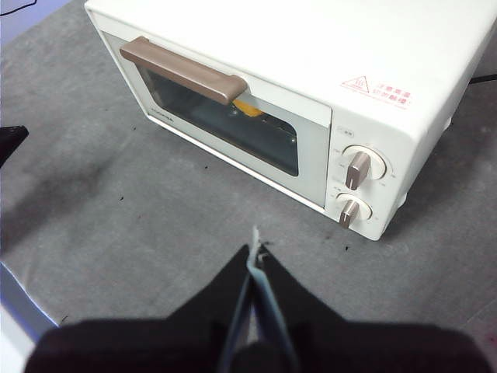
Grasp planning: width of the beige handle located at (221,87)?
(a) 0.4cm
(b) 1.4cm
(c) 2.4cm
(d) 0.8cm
c
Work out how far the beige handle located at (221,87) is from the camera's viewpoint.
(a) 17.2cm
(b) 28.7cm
b
